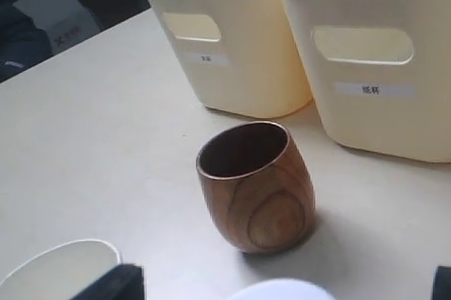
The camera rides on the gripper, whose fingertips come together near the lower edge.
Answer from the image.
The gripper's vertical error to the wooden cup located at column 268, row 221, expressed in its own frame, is 7.2 centimeters down.
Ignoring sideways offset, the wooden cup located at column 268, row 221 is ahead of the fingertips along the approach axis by 18.5 centimeters.
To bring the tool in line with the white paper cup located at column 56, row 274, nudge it left.
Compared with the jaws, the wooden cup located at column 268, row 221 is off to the left.
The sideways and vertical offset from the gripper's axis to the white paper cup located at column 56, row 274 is 13.2 centimeters to the left and 8.4 centimeters down.
